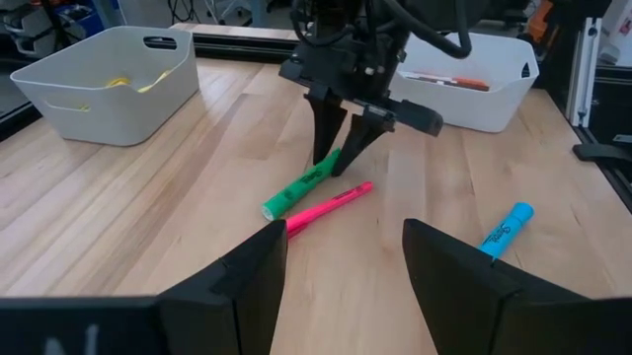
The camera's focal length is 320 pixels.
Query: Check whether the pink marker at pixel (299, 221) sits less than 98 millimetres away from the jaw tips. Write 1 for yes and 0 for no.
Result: 0
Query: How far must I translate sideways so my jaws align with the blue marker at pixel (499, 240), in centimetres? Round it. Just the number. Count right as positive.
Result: +14
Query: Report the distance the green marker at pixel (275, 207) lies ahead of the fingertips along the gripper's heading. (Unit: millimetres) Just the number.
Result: 177
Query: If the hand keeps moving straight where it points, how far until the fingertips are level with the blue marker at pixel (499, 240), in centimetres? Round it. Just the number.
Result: 14
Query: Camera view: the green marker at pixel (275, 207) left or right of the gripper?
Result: left
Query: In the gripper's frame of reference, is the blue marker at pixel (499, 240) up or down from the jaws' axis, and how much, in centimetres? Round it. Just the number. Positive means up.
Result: -9
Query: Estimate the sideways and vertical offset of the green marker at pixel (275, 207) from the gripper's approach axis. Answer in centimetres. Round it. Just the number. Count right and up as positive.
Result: (-5, -7)
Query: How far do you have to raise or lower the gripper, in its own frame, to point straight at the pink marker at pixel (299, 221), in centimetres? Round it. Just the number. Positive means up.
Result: -8
